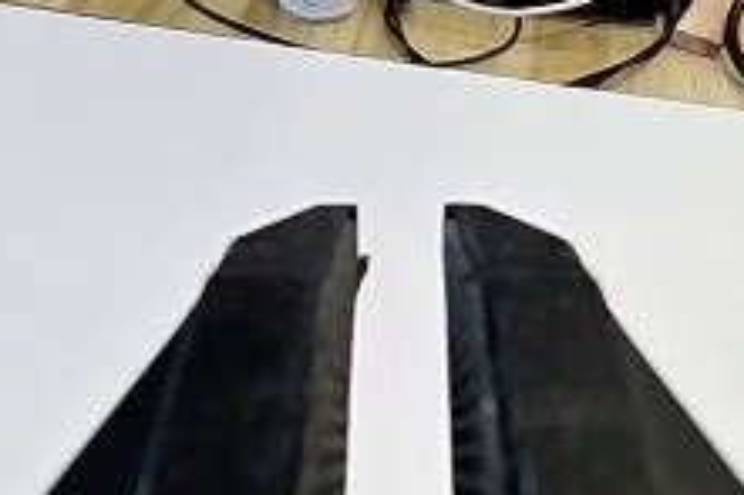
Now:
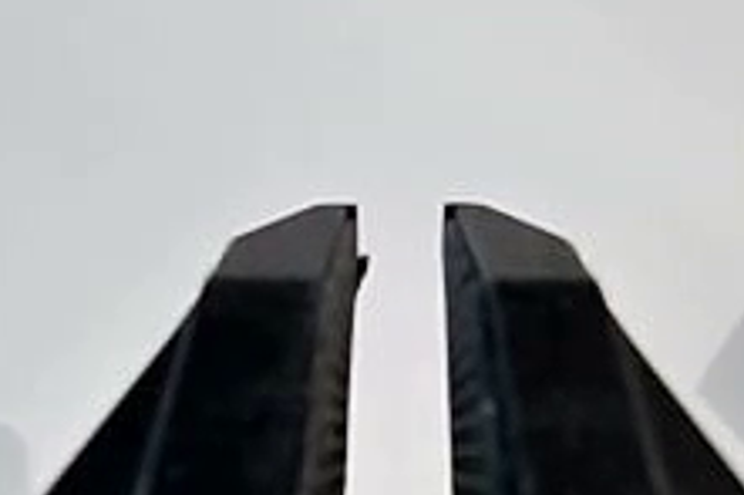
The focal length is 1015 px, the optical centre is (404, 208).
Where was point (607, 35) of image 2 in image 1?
out of view
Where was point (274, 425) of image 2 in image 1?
on the gripper
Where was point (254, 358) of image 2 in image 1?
on the gripper
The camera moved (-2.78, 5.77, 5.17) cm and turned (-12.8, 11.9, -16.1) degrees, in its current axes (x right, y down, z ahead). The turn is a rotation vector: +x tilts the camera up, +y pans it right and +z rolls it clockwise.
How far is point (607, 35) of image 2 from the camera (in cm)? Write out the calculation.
Same point in image 1: out of view, so can't triangulate
Estimated depth: about 27.6 cm
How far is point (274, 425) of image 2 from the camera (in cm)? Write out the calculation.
Same point in image 1: it moves with the camera, so can't triangulate
Estimated depth: about 6.7 cm
